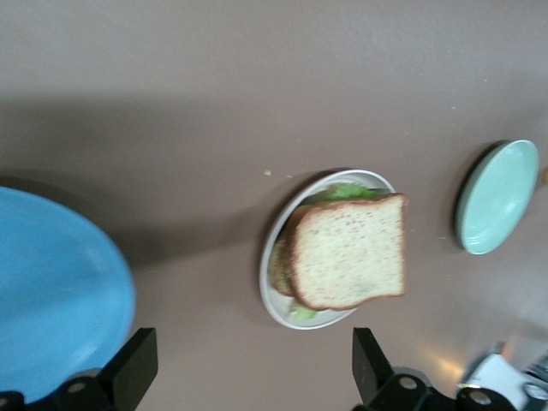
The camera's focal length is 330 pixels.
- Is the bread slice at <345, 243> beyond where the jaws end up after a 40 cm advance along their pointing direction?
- No
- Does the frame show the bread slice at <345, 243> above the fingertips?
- Yes
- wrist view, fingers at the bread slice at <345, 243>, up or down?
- Up
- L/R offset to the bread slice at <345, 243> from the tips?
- Right by 8.1 cm
